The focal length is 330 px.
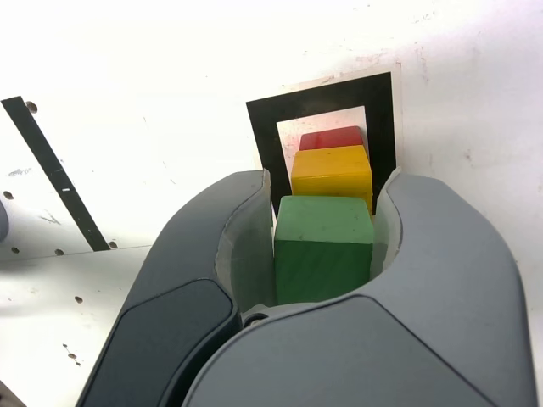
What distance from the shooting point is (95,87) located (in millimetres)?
240

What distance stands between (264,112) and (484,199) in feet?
0.572

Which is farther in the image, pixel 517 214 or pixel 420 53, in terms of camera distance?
pixel 517 214

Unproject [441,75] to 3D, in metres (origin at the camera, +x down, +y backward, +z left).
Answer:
(-0.080, -0.206, -0.108)

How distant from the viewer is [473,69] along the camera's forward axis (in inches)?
7.93

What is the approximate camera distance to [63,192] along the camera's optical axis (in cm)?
29.3

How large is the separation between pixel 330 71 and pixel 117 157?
17.8cm

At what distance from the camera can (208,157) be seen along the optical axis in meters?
0.256

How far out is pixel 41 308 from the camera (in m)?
0.383

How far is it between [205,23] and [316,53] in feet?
0.239

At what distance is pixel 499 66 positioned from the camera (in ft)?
0.652

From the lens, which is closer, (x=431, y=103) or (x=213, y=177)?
(x=431, y=103)

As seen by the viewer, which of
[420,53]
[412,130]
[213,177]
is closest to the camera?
[420,53]

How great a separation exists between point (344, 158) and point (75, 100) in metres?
0.205

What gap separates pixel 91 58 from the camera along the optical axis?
23.0 centimetres

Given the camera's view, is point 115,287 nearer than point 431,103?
No

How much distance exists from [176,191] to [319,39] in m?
0.159

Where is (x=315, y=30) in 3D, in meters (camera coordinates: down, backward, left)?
(-0.107, -0.203, -0.029)

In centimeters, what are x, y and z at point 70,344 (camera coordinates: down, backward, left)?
(17.8, -41.4, 25.0)

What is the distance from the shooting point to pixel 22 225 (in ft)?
1.049

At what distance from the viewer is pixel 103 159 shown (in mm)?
270

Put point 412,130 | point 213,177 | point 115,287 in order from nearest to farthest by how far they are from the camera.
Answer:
point 412,130, point 213,177, point 115,287
